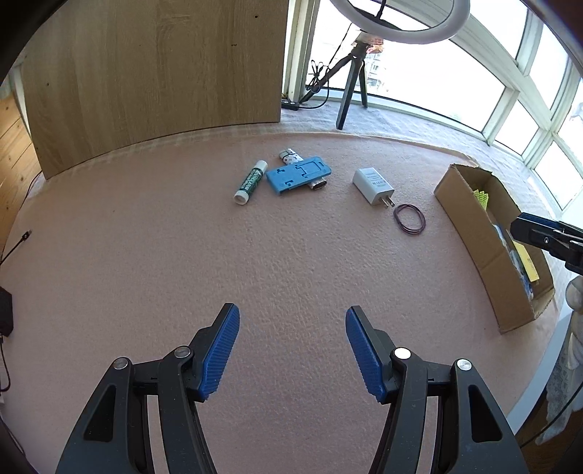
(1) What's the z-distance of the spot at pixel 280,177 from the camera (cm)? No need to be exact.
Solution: 26 cm
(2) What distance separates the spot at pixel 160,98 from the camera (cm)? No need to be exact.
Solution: 27 cm
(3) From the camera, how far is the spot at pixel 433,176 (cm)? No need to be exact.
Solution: 34 cm
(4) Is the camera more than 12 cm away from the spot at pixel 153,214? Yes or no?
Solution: yes
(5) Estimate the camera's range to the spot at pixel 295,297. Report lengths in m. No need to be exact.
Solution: 0.20 m
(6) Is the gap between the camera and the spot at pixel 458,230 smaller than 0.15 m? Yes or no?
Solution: no
